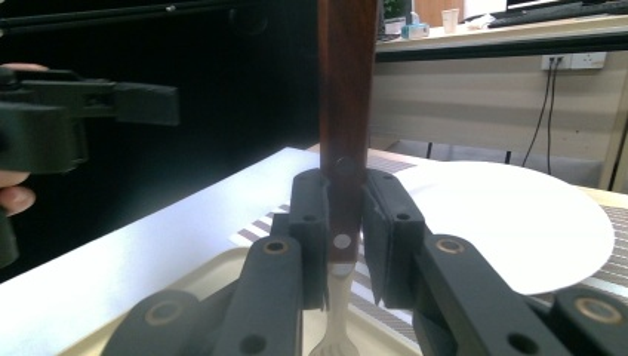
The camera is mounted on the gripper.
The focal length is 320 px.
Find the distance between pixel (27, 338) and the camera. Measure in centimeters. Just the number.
31.0

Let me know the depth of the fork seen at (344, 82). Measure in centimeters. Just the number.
7.5

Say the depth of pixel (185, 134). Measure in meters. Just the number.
1.284

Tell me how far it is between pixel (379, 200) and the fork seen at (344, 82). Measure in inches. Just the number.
1.2

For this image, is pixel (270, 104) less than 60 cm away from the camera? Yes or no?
no

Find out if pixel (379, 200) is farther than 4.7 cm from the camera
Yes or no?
yes

